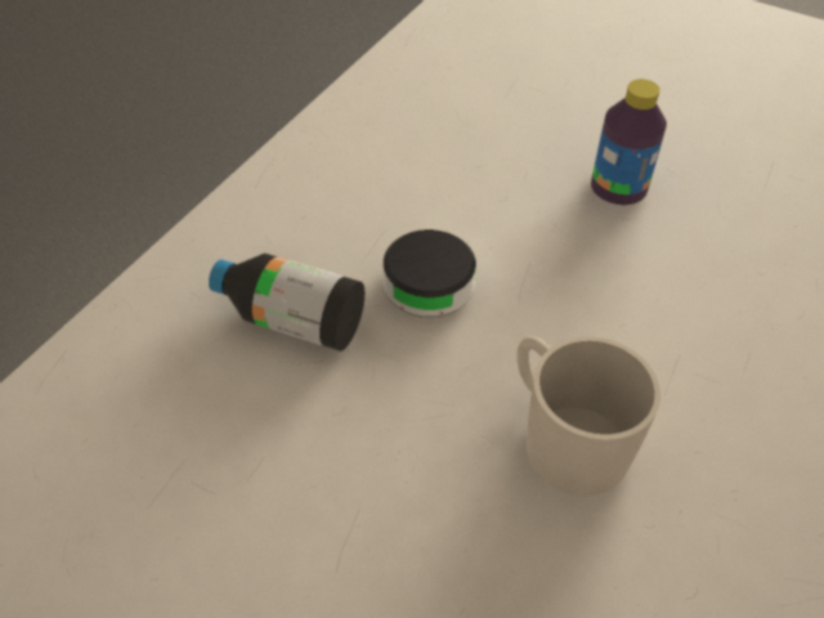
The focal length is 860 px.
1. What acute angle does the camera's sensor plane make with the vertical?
49°
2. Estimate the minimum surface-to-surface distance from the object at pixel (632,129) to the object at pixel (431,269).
0.173 meters
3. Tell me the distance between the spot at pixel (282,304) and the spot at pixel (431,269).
0.139 meters
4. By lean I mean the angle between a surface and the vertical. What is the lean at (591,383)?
3°
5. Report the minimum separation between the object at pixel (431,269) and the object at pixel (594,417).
0.091 meters
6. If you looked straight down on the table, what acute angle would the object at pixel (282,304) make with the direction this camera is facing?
69°
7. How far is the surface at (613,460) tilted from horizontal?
87°
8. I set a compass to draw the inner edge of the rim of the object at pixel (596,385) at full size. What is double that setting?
0.083 meters
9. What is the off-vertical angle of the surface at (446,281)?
89°
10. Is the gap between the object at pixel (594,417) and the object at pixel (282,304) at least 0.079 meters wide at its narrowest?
Yes
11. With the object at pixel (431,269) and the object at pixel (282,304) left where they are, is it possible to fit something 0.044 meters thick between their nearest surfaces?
No
